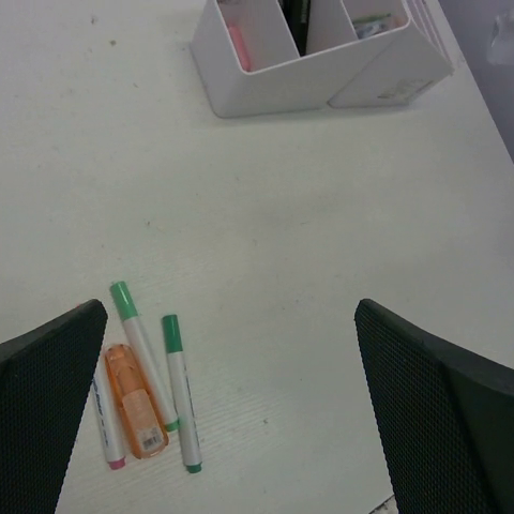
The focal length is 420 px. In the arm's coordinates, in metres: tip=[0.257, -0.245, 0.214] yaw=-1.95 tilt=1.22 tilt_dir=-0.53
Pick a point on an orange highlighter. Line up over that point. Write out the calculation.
Orange highlighter: pixel (142, 425)
Spot straight below the gripper: (136, 372)
Error right in the picture ≈ 0.008 m
Error up in the picture ≈ -0.038 m
Picture right, in the arm's axes = (cos(yaw), sin(yaw)) = (cos(-1.95), sin(-1.95)) = (-0.370, -0.929)
Picture up, in the arm's axes = (-sin(yaw), cos(yaw)) = (0.929, -0.370)
Move = error right × picture right + error up × picture up = 0.008 × (-0.370, -0.929) + (-0.038) × (0.929, -0.370) = (-0.038, 0.007) m
New position = tip + move = (0.257, -0.245) + (-0.038, 0.007) = (0.219, -0.238) m
Distance to move = √((-0.038)² + 0.007²) = 0.039 m
Already lined up (within 0.02 m)? 0.039 ≥ 0.02, so no
